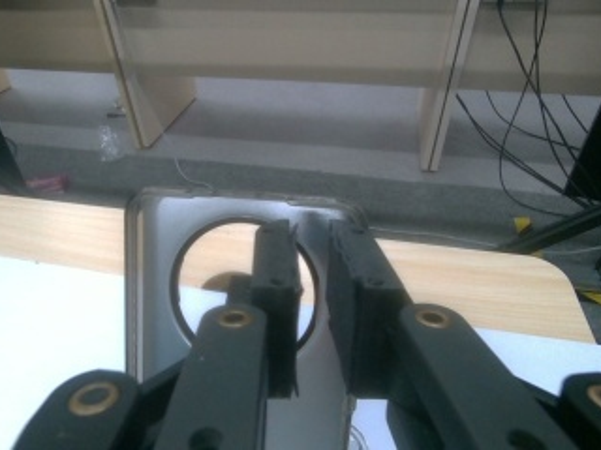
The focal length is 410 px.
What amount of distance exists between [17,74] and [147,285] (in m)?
2.982

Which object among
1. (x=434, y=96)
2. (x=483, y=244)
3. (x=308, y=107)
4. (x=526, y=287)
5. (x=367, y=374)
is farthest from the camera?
(x=308, y=107)

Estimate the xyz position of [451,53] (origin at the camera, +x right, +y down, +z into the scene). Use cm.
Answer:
(47.5, -54.2, 131.8)

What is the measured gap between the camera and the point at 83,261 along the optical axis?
332 mm

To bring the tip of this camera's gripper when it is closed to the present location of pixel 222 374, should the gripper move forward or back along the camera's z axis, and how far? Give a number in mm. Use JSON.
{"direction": "back", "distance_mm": 56}

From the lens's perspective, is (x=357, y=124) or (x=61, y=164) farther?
(x=357, y=124)

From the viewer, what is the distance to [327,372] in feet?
0.392

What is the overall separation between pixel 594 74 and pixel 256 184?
3.647ft

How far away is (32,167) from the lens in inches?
64.04

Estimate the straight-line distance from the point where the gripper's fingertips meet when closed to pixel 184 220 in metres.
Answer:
0.046

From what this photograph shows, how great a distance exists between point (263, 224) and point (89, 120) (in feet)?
7.140

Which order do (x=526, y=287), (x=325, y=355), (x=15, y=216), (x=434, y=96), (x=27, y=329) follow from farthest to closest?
(x=434, y=96)
(x=15, y=216)
(x=526, y=287)
(x=27, y=329)
(x=325, y=355)

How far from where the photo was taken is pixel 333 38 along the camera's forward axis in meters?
1.364

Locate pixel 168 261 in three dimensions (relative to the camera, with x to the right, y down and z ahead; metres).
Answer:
(-0.044, 0.012, 0.134)

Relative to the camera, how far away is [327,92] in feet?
7.270

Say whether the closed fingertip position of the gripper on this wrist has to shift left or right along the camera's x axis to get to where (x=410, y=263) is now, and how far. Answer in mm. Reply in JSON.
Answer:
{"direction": "right", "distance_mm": 82}

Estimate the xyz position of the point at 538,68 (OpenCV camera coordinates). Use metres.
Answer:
(0.714, -0.473, 1.276)

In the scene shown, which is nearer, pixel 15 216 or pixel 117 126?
pixel 15 216

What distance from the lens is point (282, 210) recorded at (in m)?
0.118

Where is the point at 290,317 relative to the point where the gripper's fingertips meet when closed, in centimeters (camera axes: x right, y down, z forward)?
(-0.3, 1.1, -3.6)

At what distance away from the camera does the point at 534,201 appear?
1455 millimetres

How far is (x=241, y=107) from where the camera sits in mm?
2063

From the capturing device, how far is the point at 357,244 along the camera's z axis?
0.304 ft

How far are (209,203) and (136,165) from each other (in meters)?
1.661

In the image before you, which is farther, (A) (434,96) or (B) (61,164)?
(B) (61,164)

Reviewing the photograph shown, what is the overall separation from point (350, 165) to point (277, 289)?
160.8 cm

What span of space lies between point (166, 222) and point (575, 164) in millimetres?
1336
